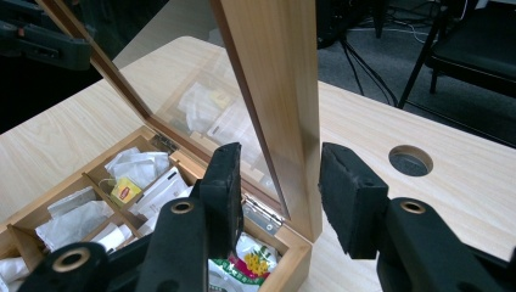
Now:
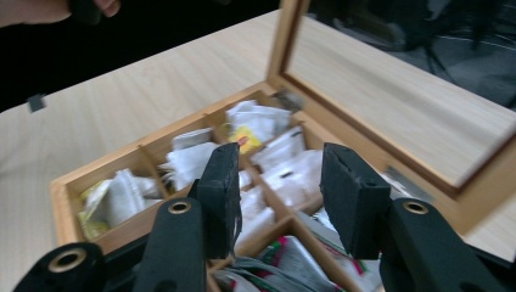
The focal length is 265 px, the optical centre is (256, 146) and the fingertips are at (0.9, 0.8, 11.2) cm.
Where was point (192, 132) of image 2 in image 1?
[70, 195]
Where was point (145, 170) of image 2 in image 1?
[16, 251]
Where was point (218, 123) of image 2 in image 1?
[98, 180]
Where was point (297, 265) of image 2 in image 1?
out of view
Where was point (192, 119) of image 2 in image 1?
[71, 181]
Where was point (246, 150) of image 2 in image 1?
[127, 201]
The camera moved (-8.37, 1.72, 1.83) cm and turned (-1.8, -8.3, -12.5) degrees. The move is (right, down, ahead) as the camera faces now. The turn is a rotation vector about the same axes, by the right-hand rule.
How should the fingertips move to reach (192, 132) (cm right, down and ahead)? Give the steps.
In image 1: (70, 195)
Lens distortion: small
With the camera's turn undone = (70, 195) rotated by (1.8, 8.3, 12.5) degrees = (118, 149)
Parallax in x = 118 − 192 = -74 px
Pixels from centre = 118 − 256 = -138 px
Depth = (focal length × move right − pixels from centre × move ahead) ÷ parallax = (265 × (-8.37) − (-138) × 1.83) ÷ (-74) = (-2218.05 − (-252.54)) ÷ (-74) = -1965.51 ÷ (-74) = 26.6 cm
Right of the camera = (x − centre x) × depth ÷ focal length = (192 − 256) × 26.6 ÷ 265 = -6.4 cm
Down from the camera = (y − centre y) × depth ÷ focal length = (132 − 146) × 26.6 ÷ 265 = -1.4 cm
Offset = (right, down, depth) − fingertips = (-6.4, -1.4, 26.6) − (0.9, 0.8, 11.2) = (-7.3, -2.2, 15.4) cm
Is that point where the fingertips would close? no
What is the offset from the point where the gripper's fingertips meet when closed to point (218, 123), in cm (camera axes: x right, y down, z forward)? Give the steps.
In image 1: (98, 180)
Lens distortion: small
With the camera's turn undone = (98, 180) rotated by (1.8, 8.3, 12.5) degrees = (144, 141)
Parallax in x = 144 − 218 = -74 px
Pixels from centre = 144 − 256 = -112 px
Depth = (focal length × move right − pixels from centre × move ahead) ÷ parallax = (265 × (-8.37) − (-112) × 1.83) ÷ (-74) = (-2218.05 − (-204.96)) ÷ (-74) = -2013.09 ÷ (-74) = 27.2 cm
Right of the camera = (x − centre x) × depth ÷ focal length = (218 − 256) × 27.2 ÷ 265 = -3.9 cm
Down from the camera = (y − centre y) × depth ÷ focal length = (123 − 146) × 27.2 ÷ 265 = -2.4 cm
Offset = (right, down, depth) − fingertips = (-3.9, -2.4, 27.2) − (0.9, 0.8, 11.2) = (-4.8, -3.2, 16.0) cm
Is that point where the fingertips would close? no
